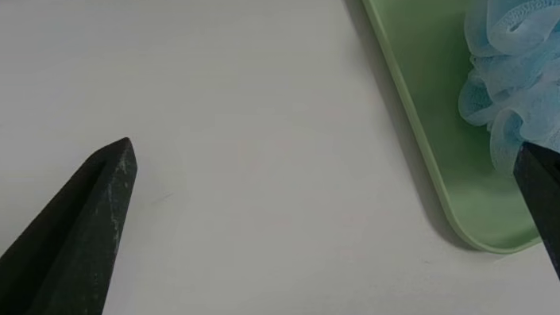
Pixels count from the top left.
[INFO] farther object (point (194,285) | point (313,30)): Point (313,30)
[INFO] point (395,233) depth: 29.0 centimetres
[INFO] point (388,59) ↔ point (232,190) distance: 12.0 centimetres
